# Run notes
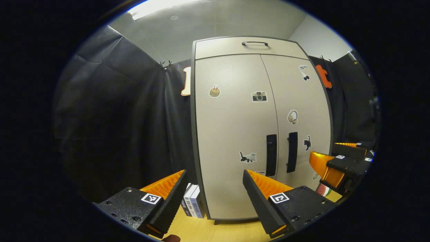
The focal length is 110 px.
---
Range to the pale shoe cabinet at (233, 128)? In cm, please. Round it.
31 cm.

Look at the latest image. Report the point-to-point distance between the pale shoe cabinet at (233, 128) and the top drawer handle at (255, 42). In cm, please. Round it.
41 cm.

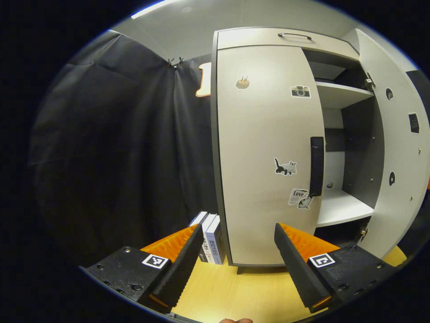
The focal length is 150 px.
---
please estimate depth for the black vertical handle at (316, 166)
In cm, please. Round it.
22 cm.

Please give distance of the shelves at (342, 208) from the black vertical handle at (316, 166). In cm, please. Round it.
30 cm.

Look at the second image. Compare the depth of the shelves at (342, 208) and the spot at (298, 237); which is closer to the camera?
The spot at (298, 237).

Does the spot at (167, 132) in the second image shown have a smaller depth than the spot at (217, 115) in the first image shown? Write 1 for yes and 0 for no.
0

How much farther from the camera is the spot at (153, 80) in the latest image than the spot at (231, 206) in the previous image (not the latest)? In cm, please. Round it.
33 cm.

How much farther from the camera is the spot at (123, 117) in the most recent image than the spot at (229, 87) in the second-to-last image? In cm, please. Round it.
16 cm.

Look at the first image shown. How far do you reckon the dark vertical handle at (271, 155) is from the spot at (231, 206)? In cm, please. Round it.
30 cm.

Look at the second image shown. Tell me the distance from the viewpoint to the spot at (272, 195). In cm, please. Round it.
30 cm.

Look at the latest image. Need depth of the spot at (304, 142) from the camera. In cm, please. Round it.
26 cm.

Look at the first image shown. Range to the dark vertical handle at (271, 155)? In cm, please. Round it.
25 cm.

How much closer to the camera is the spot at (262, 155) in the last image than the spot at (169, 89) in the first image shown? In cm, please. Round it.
58 cm.

